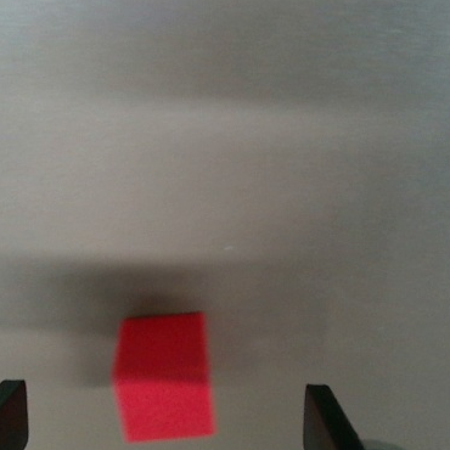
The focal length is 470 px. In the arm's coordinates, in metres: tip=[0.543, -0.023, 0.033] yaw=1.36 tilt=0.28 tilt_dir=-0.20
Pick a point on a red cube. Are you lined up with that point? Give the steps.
Red cube: pixel (163, 376)
Where the gripper would land: (166, 405)
Offset right in the image ≈ -0.001 m
Offset up in the image ≈ 0.012 m
Image right, in the arm's axes = (cos(yaw), sin(yaw)) = (cos(1.36), sin(1.36)) = (0.209, 0.978)
Image up, in the arm's axes = (-sin(yaw), cos(yaw)) = (-0.978, 0.209)
Move = offset right × image right + offset up × image up = -0.001 × (0.209, 0.978) + 0.012 × (-0.978, 0.209) = (-0.012, 0.002) m
Target = tip + move = (0.543, -0.023) + (-0.012, 0.002) = (0.531, -0.021) m
Distance to move = √((-0.012)² + 0.002²) = 0.012 m
Lined up (within 0.02 m)? 0.012 < 0.02, so yes
